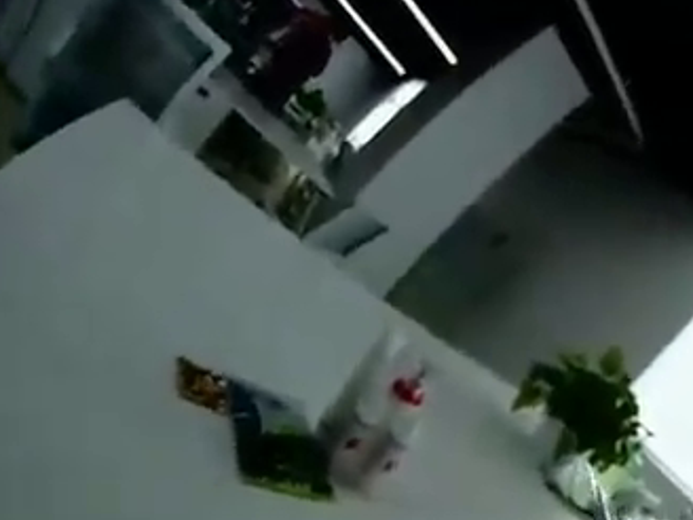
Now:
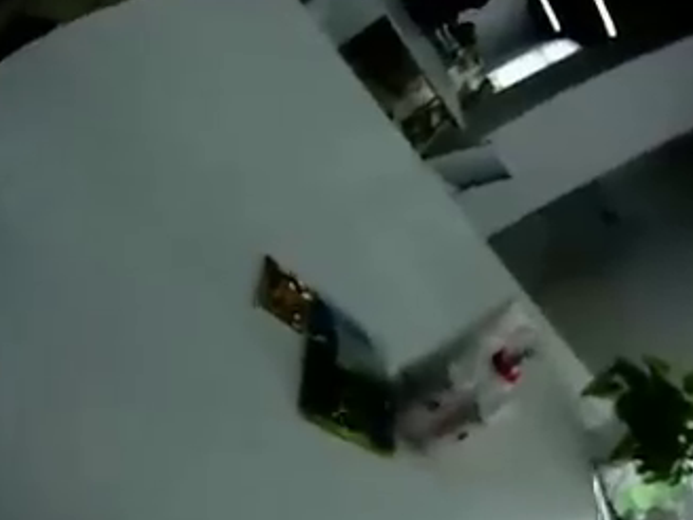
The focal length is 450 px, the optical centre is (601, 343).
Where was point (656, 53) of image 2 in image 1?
[497, 68]
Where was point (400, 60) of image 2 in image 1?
[259, 147]
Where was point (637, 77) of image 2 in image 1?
[485, 96]
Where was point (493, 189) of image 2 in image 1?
[375, 245]
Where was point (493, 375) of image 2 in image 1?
[397, 402]
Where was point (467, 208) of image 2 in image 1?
[356, 272]
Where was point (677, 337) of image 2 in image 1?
[593, 331]
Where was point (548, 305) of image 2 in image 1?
[459, 339]
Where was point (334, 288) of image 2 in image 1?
[244, 369]
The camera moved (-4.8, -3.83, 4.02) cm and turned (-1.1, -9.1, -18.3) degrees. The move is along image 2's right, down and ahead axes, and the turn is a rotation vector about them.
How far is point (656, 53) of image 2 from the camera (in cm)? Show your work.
In image 1: (497, 68)
Lens distortion: too large to triangulate
Estimated depth ≈ 246.2 cm
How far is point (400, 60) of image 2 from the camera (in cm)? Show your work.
In image 1: (259, 147)
Lens distortion: too large to triangulate
Estimated depth ≈ 311.5 cm
